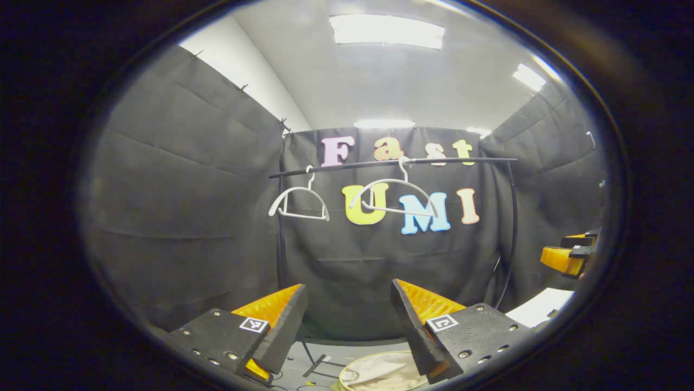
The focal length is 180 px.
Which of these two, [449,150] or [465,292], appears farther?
[449,150]

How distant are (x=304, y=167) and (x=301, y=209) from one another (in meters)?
0.413

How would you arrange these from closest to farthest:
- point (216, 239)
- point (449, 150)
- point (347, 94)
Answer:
point (216, 239)
point (449, 150)
point (347, 94)

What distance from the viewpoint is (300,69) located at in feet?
5.512

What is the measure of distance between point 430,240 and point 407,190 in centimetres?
45.3

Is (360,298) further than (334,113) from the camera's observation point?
No

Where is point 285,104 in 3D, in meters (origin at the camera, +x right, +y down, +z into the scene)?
(-0.862, -1.492, 2.016)

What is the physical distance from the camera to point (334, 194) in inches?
51.14

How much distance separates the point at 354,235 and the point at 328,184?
1.607 ft

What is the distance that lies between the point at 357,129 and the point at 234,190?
1.187m

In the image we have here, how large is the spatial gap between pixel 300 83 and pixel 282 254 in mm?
2530

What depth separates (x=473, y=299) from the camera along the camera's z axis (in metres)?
0.763

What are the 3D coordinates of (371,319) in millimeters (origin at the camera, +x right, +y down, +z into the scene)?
(169, 923, 888)

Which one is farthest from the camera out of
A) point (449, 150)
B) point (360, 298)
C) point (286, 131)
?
point (286, 131)

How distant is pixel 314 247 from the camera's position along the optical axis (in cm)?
115.3

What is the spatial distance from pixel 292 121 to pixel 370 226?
2.063m

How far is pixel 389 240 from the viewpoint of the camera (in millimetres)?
1094

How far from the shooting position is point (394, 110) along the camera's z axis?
7.896ft

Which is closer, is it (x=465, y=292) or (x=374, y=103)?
(x=465, y=292)

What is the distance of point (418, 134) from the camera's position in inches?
54.96

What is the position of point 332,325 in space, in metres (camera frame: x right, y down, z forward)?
(-0.102, 1.020, 0.911)

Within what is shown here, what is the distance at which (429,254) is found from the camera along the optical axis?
99.9 centimetres

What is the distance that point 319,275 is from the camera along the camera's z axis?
1066 millimetres
